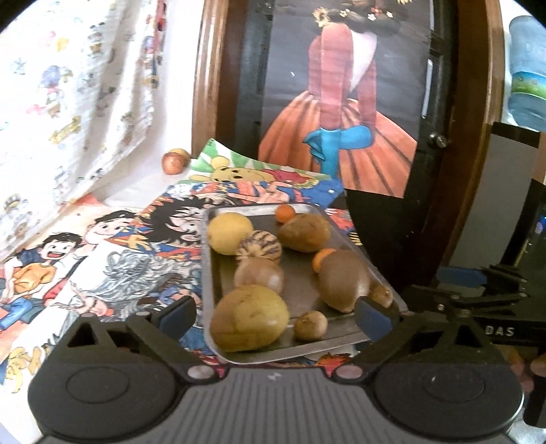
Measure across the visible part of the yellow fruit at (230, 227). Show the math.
True size ≈ 5.4 cm
Opposite edges: (214, 249), (240, 214)
Size in the image = sqrt((240 - 214)^2 + (249 - 214)^2) = 44 px
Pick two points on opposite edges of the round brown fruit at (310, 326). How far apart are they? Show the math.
True size ≈ 2.9 cm
Opposite edges: (293, 326), (327, 326)
Size in the image = 327 - 293 = 34 px
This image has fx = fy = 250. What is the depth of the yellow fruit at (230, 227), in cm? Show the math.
Distance = focal length * true size / size in the image = 250 * 5.4 / 44 = 30.7 cm
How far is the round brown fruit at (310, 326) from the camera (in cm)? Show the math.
Distance = focal length * true size / size in the image = 250 * 2.9 / 34 = 21.3 cm
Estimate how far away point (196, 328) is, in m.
0.209
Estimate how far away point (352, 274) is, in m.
0.236
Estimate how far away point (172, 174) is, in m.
0.607
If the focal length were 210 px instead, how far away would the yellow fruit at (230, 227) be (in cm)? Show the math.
Distance = focal length * true size / size in the image = 210 * 5.4 / 44 = 25.8 cm
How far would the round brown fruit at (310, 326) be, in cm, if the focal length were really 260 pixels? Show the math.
Distance = focal length * true size / size in the image = 260 * 2.9 / 34 = 22.2 cm
